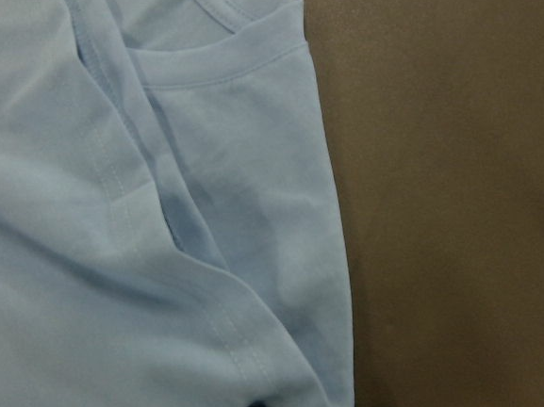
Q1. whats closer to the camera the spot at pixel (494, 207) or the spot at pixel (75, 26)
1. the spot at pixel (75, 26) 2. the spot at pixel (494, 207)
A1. 2.

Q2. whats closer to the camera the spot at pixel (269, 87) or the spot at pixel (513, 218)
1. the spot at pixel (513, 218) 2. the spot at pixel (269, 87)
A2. 1.

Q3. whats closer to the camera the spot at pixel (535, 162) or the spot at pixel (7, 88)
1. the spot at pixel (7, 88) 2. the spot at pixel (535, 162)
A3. 2.

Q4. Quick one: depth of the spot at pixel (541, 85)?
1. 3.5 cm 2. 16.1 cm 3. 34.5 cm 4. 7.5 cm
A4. 2.

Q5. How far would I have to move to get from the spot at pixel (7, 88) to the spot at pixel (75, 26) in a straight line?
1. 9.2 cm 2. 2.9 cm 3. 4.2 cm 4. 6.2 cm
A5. 3.

